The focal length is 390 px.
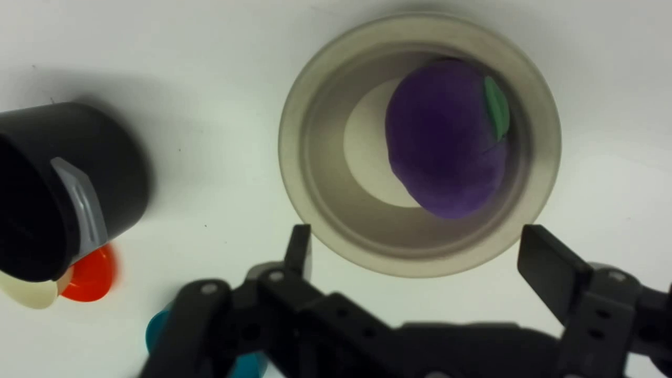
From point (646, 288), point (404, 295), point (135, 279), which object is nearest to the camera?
point (646, 288)

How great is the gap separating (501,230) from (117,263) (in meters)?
0.34

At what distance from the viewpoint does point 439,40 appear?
7.99 inches

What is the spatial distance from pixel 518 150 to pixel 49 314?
48.8 centimetres

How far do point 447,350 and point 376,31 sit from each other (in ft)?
0.56

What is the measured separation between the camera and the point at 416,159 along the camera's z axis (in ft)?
0.65

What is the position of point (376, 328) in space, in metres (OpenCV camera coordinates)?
(0.009, 0.031, 0.087)

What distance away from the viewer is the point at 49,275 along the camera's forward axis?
25.5 centimetres

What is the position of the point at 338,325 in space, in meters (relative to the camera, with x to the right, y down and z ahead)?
(0.000, 0.031, 0.087)

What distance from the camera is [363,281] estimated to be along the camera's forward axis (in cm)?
30.8

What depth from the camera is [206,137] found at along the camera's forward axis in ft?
0.94

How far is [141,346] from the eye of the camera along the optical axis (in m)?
0.40

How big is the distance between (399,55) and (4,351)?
58.0cm

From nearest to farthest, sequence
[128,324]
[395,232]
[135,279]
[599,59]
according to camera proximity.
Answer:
[599,59], [395,232], [135,279], [128,324]

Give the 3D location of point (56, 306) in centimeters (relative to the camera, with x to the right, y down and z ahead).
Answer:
(-29.9, 12.3, 41.0)

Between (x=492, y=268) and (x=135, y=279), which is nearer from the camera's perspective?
(x=492, y=268)

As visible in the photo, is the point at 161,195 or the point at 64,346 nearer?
the point at 161,195

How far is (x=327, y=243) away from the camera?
0.26 m

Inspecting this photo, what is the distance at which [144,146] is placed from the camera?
0.993 feet

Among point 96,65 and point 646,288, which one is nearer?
point 646,288

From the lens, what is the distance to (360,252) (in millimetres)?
264

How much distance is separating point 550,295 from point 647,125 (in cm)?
15.3

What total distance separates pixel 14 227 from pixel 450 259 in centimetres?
28.6
